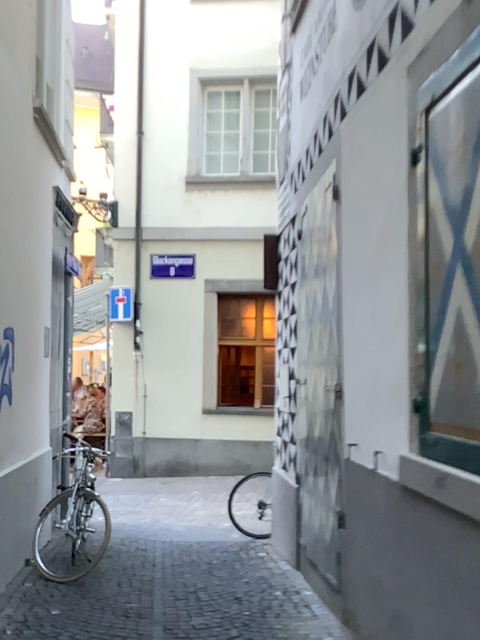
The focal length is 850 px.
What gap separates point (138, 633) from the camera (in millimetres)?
4543

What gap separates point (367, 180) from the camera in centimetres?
435

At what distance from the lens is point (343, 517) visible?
15.9 ft

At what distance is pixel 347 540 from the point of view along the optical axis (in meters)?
4.75

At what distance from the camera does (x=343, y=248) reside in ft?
16.0

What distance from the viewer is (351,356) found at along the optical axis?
15.5 ft

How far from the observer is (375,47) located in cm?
417

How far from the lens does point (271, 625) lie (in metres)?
4.78
